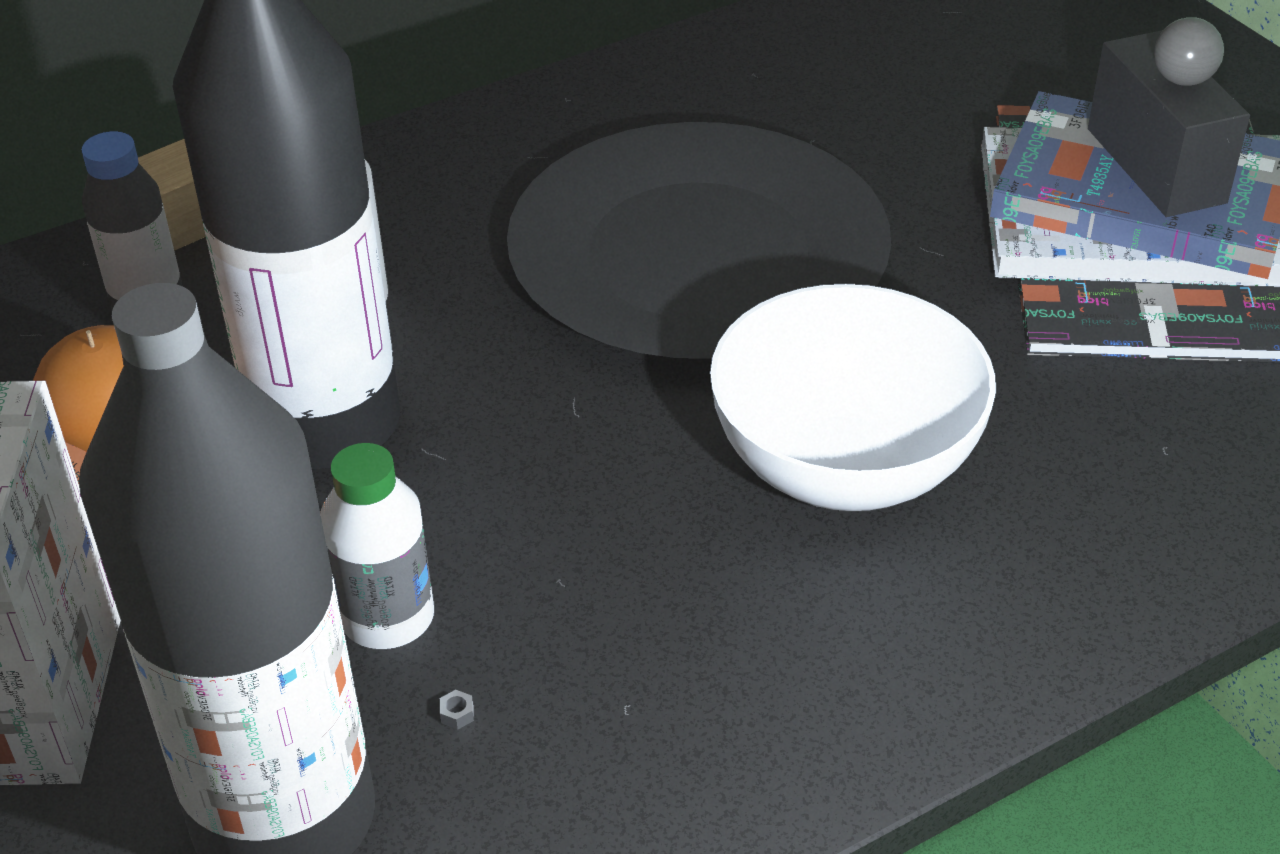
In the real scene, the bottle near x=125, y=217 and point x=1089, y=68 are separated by 0.685 metres, point to point.
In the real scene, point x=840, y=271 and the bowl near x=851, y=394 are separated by 0.110 metres, point to point.
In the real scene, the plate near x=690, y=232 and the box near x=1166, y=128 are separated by 0.300 metres, point to point.
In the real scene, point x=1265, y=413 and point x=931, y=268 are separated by 0.224 metres, point to point.
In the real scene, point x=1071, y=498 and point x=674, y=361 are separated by 0.247 metres, point to point.
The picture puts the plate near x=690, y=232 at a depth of 1.192 metres.
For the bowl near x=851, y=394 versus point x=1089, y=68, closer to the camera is the bowl near x=851, y=394.
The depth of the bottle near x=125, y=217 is 1.088 metres.
